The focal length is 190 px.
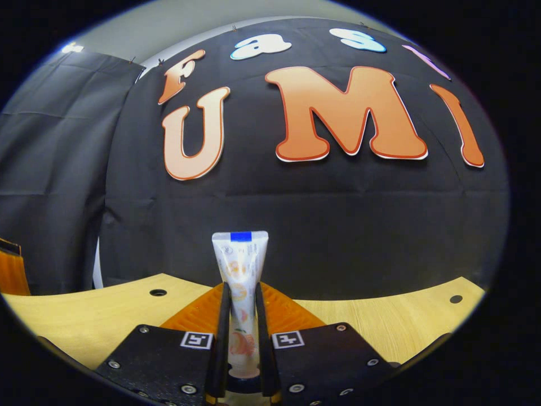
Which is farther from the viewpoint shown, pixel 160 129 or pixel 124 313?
pixel 160 129

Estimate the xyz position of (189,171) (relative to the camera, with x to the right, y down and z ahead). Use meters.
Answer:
(-0.243, -0.111, 0.502)

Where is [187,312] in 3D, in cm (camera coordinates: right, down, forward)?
(-4.8, 7.9, 8.5)

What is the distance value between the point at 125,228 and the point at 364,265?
0.92 metres

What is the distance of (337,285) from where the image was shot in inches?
15.19

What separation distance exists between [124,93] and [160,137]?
577mm

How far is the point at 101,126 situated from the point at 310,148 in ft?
3.29

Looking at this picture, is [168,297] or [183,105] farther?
[183,105]

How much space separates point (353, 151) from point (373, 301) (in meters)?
0.42

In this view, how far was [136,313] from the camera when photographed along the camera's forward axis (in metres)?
0.27

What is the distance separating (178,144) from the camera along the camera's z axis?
0.51m

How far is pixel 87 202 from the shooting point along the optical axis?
1.849ft

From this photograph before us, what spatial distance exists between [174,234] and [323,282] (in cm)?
50.4

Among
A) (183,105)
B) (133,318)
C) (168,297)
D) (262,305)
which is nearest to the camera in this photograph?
(262,305)

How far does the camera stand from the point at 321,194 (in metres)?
0.38

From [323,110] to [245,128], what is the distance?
20.4cm

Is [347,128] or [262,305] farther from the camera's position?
[347,128]

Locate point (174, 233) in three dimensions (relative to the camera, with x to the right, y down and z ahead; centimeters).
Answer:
(-32.8, 12.0, 55.3)

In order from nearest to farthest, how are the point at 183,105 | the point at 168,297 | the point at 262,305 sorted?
the point at 262,305 → the point at 168,297 → the point at 183,105

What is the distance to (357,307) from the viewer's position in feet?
1.16

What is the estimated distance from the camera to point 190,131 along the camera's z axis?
49.0cm

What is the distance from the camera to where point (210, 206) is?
0.48 meters

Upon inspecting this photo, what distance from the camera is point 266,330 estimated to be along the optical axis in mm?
74
